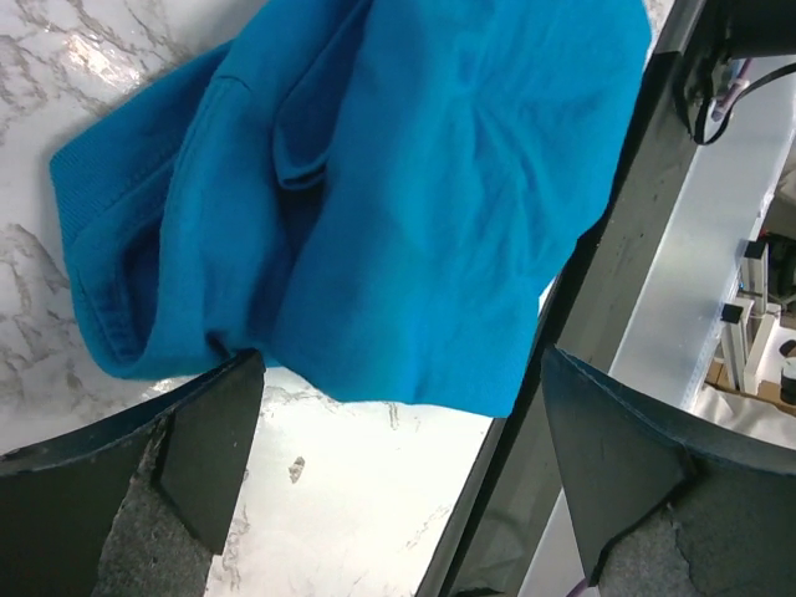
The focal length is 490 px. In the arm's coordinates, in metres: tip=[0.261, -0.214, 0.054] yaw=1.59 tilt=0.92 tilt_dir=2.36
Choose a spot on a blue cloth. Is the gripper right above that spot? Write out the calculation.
Blue cloth: at (352, 195)
Going straight down, the gripper lands at: (379, 353)
Offset right in the picture: about -0.011 m
Offset up in the picture: about 0.050 m
Picture right, in the arm's axes = (cos(yaw), sin(yaw)) = (cos(1.59), sin(1.59)) = (-0.019, 1.000)
Picture up, in the arm's axes = (-sin(yaw), cos(yaw)) = (-1.000, -0.019)
Move = offset right * picture right + offset up * picture up = -0.011 * (-0.019, 1.000) + 0.050 * (-1.000, -0.019) = (-0.050, -0.012) m
Target = tip + move = (0.261, -0.214) + (-0.050, -0.012) = (0.211, -0.226) m
Length of the move = sqrt((-0.050)^2 + (-0.012)^2) = 0.051 m
Lined up (within 0.02 m)? 0.051 >= 0.02, so no
